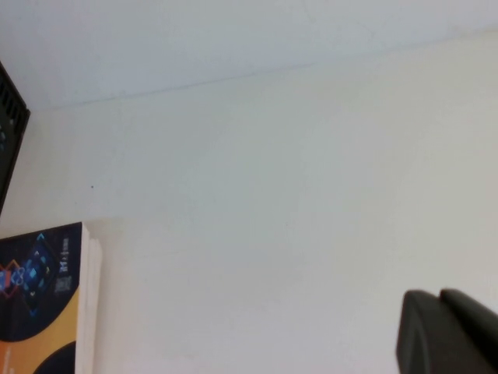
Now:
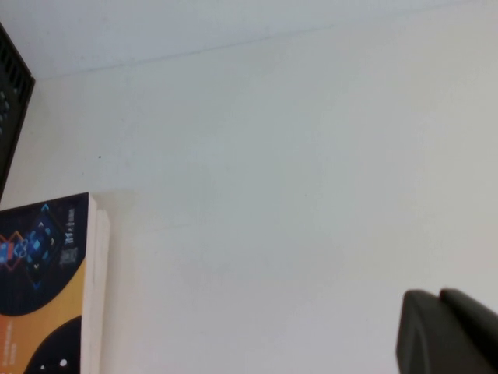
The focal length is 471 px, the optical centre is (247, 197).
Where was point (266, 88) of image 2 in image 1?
[251, 122]
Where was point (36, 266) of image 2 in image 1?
[32, 294]
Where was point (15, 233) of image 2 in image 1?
[12, 261]
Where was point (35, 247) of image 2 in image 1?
[31, 275]
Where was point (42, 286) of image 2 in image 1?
[38, 313]
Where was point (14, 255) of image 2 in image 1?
[11, 283]
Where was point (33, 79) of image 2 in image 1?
[29, 111]
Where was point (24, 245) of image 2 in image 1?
[21, 273]
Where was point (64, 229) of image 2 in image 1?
[58, 258]
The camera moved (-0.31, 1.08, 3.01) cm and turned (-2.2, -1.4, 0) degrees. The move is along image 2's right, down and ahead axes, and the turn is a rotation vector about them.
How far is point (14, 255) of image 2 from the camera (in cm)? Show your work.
In image 1: (11, 283)
Lens distortion: small
Corrected for the turn = (11, 283) rotated by (2.2, 1.4, 0) degrees = (27, 264)
Shift in x = 27 − 14 = 13 px
Pixels from centre = 27 − 247 = -220 px
Depth = (focal length × move right − pixels from centre × move ahead) / shift = (471 × (-0.31) − (-220) × 3.01) / 13 = (-146.01 − (-662.2)) / 13 = 516.19 / 13 = 39.7 cm
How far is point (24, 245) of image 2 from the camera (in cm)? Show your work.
In image 1: (21, 273)
Lens distortion: small
Corrected for the turn = (21, 273) rotated by (2.2, 1.4, 0) degrees = (36, 254)
Shift in x = 36 − 24 = 12 px
Pixels from centre = 36 − 247 = -211 px
Depth = (focal length × move right − pixels from centre × move ahead) / shift = (471 × (-0.31) − (-211) × 3.01) / 12 = (-146.01 − (-635.11)) / 12 = 489.1 / 12 = 40.8 cm
